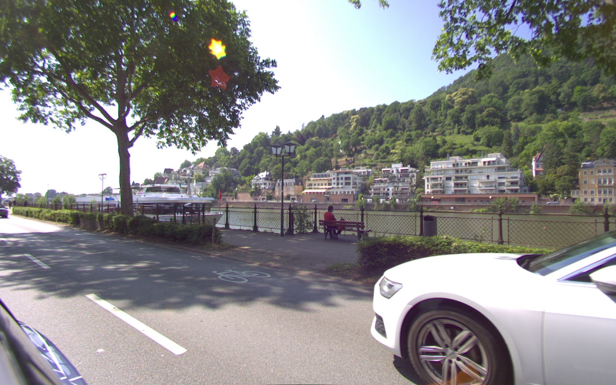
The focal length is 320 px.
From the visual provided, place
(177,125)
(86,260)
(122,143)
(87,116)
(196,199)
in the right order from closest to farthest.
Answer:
(86,260) < (122,143) < (87,116) < (177,125) < (196,199)

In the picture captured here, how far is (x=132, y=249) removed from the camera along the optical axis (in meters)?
10.5

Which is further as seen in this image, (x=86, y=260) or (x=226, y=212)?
(x=226, y=212)

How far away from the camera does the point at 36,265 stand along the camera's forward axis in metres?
7.33

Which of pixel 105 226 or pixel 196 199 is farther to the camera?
pixel 196 199

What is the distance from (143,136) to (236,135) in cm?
1019

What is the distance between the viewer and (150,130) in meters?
27.1

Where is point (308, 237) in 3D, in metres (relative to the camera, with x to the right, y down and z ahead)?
(0.23, 1.84, 13.11)

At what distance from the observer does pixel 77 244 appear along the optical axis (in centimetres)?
1157

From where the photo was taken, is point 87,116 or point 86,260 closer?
point 86,260

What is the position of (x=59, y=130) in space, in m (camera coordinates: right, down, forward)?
(-19.08, -4.66, 25.07)

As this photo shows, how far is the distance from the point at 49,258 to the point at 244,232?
26.4ft

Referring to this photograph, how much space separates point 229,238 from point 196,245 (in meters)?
2.86

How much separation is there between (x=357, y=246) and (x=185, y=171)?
1550 inches

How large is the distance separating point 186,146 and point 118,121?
854 cm

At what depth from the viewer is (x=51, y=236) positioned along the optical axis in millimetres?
14421

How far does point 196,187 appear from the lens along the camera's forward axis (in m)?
46.5

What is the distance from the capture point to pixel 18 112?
23069 millimetres

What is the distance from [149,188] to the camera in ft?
163

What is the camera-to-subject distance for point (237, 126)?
21.1m

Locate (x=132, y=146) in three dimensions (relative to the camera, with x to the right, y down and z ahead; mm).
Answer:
(-11827, -3013, 22120)

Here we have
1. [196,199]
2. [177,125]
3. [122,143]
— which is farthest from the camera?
[196,199]

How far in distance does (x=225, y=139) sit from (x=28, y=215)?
896 inches
